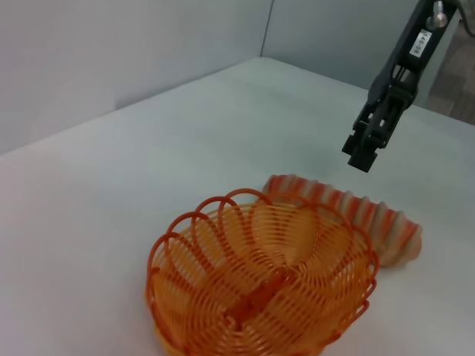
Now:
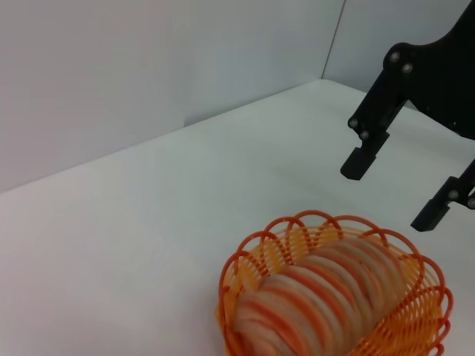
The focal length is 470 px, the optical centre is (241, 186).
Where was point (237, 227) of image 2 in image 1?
[173, 210]
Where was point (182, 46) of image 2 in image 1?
[106, 27]
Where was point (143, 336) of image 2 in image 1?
[73, 327]
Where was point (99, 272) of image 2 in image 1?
[25, 266]
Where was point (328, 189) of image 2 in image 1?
[266, 167]
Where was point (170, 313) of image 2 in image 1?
[102, 302]
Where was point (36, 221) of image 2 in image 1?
out of view
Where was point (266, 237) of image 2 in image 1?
[197, 218]
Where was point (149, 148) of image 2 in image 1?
[80, 135]
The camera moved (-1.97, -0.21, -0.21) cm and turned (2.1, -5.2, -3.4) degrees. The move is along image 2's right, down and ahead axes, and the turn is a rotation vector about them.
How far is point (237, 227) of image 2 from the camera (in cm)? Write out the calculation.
Same point in image 1: (173, 210)
Lens distortion: small
With the camera's turn undone = (173, 210) rotated by (-2.1, 5.2, 3.4) degrees = (214, 224)
Parallax in x = 214 - 237 = -23 px
Pixels from centre = 214 - 241 = -27 px
Depth = (focal length × move right - pixels from centre × move ahead) / parallax = (470 × (-1.97) - (-27) × (-0.21)) / (-23) = (-925.9 - 5.67) / (-23) = -931.57 / (-23) = 40.5 cm
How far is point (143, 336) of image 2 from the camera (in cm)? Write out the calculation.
Same point in image 1: (73, 327)
Lens distortion: small
With the camera's turn undone = (73, 327) rotated by (-2.1, 5.2, 3.4) degrees = (110, 333)
Parallax in x = 110 - 143 = -33 px
Pixels from centre = 110 - 241 = -131 px
Depth = (focal length × move right - pixels from centre × move ahead) / parallax = (470 × (-1.97) - (-131) × (-0.21)) / (-33) = (-925.9 - 27.51) / (-33) = -953.41 / (-33) = 28.9 cm
